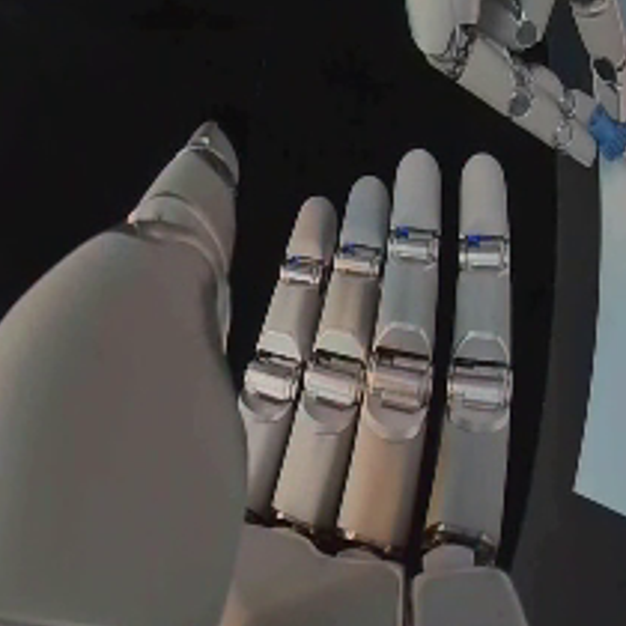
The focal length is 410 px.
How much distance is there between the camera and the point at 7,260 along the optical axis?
580 millimetres

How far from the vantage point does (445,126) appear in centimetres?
61.0

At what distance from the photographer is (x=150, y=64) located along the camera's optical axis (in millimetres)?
614

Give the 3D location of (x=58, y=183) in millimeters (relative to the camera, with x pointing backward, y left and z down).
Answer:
(-592, 435, -183)

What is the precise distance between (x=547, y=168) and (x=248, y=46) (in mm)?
498

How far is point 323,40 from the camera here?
2.044 feet

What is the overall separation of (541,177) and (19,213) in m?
0.87

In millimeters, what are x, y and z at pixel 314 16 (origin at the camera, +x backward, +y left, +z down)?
(-627, -23, -399)

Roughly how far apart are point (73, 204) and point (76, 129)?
0.12m

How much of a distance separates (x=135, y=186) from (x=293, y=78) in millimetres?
293

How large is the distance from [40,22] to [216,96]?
44.5 cm

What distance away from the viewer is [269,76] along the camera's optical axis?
0.61 meters

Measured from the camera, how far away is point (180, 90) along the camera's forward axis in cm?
61.0

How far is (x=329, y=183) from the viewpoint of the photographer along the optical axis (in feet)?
1.97

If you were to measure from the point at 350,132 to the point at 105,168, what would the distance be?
404 mm

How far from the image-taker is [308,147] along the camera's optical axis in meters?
0.61

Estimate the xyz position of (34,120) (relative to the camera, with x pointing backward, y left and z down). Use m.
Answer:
(-0.602, 0.511, -0.297)

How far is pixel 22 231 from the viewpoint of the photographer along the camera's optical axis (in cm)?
58.5
